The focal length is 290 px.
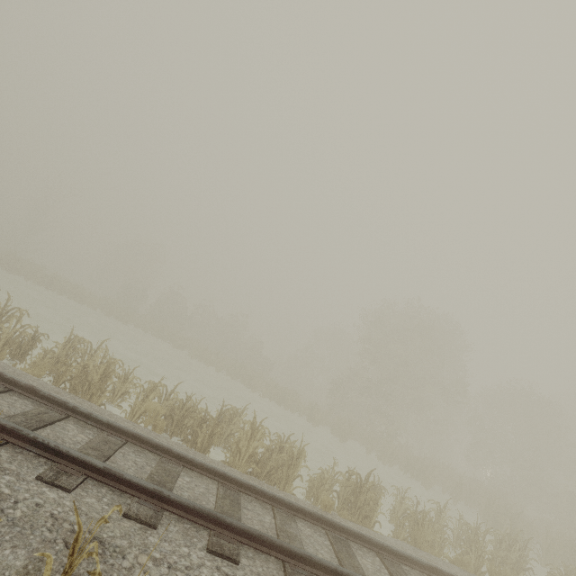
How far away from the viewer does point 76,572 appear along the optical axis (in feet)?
9.88

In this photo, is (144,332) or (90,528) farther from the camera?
(144,332)

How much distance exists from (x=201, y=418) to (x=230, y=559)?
5.21 metres

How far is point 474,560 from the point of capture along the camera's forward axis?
8508mm

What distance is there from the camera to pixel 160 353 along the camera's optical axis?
27.3 metres

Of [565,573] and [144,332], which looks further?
[144,332]

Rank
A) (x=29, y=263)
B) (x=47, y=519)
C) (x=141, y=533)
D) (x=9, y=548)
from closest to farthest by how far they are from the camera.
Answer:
(x=9, y=548), (x=47, y=519), (x=141, y=533), (x=29, y=263)

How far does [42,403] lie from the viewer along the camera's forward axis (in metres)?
5.56

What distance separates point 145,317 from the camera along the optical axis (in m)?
34.4

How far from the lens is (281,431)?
59.4 feet

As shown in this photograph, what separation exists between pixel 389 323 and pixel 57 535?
28.0 meters

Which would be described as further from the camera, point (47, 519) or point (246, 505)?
point (246, 505)

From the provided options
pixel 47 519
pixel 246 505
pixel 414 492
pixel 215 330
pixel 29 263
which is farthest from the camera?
pixel 215 330

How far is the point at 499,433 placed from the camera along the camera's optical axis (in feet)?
97.9

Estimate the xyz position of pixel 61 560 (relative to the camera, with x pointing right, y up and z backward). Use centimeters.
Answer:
(-241, -290, -307)

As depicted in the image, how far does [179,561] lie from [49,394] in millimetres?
4117

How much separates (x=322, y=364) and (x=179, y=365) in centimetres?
2406

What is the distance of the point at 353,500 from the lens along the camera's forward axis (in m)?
8.34

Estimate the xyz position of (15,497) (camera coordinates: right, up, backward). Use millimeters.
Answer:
(-3237, -2488, -3424)

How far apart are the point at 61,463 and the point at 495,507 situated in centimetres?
2324

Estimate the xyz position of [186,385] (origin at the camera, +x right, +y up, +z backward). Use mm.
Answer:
(-6740, -6500, -19172)
